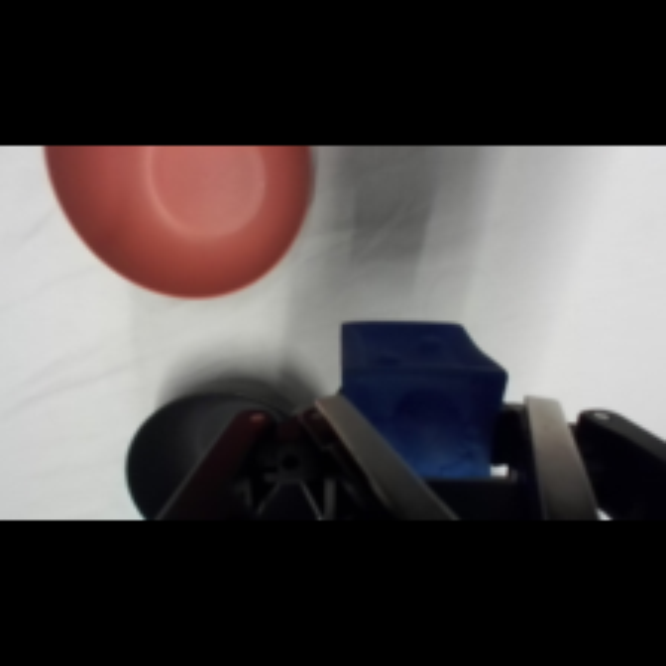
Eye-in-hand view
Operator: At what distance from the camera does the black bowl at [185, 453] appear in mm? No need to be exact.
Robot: 355
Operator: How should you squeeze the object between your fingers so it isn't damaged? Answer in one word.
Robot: Gently
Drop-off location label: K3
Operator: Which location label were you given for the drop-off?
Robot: The drop-off location label is K3.
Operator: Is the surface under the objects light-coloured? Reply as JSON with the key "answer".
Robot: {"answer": "yes"}
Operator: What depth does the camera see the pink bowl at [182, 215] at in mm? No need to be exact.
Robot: 294
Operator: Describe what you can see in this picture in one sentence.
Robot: A blue block sits between the metal fingers of a gripper, with a black bowl beside it and a reddish bowl farther away on a white cloth.
